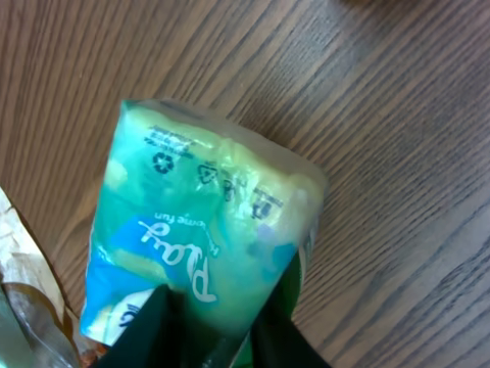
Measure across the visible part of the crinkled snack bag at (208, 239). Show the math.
Real span ≈ 4.9 cm
Opposite edges: (96, 212), (290, 260)
Apparent span = √((290 − 96)² + (260 − 212)²) = 200 px
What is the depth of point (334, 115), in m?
0.161
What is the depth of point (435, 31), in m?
0.138
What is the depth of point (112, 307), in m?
0.090
